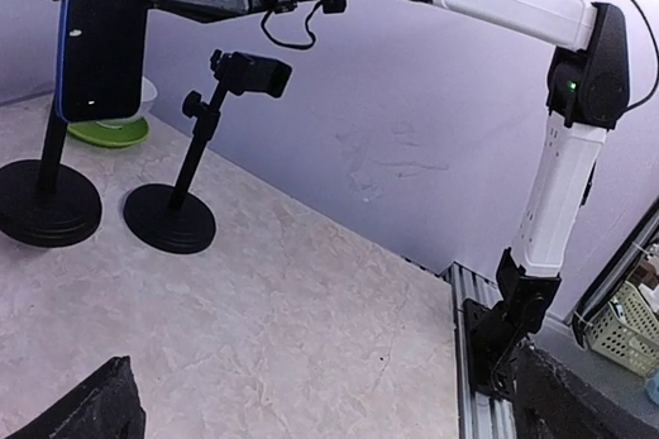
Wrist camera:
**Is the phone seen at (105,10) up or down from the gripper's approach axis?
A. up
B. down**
A.

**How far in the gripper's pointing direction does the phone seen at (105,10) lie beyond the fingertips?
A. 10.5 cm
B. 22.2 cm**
B.

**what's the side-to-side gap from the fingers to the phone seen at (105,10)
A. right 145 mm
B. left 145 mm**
B.

